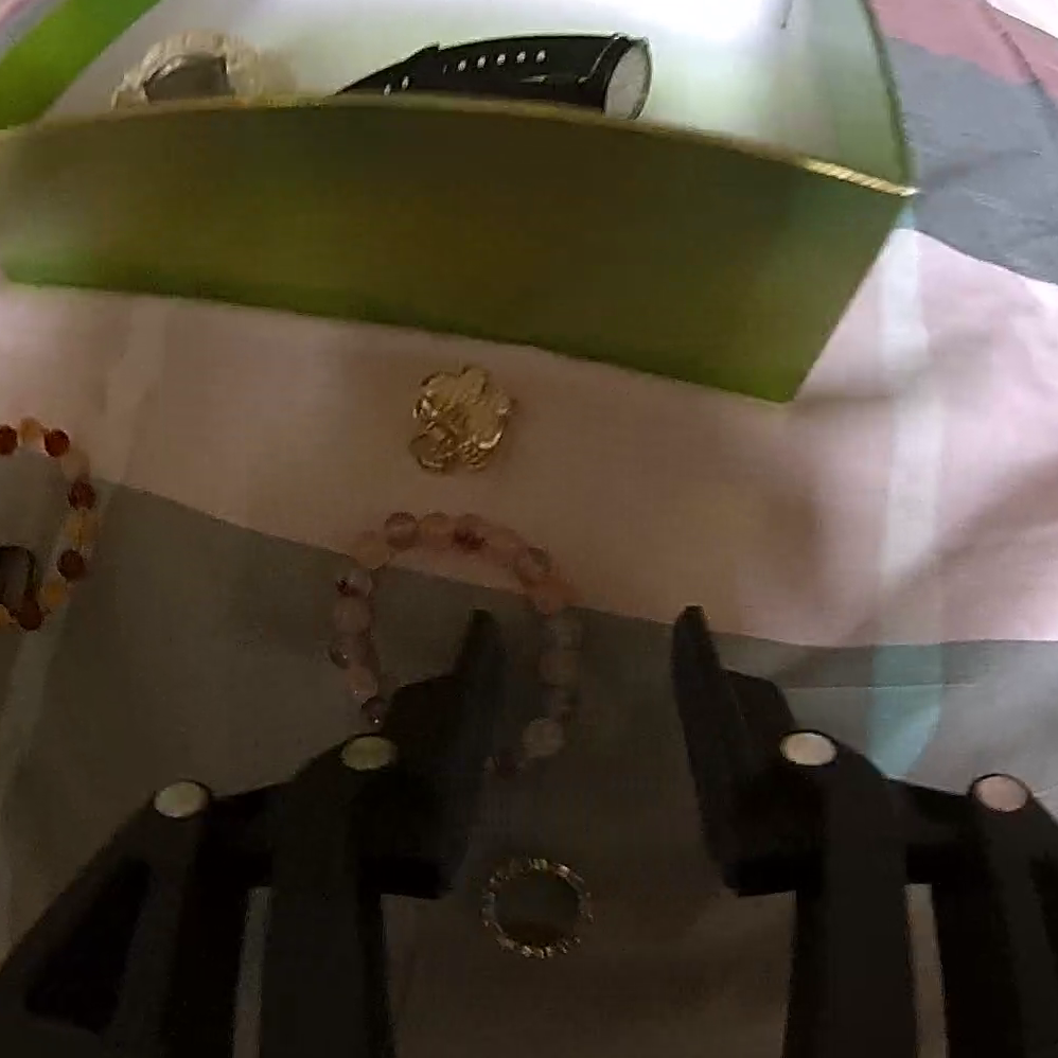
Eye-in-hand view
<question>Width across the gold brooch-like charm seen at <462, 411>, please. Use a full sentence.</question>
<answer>The width across the gold brooch-like charm seen at <462, 411> works out to 21 mm.</answer>
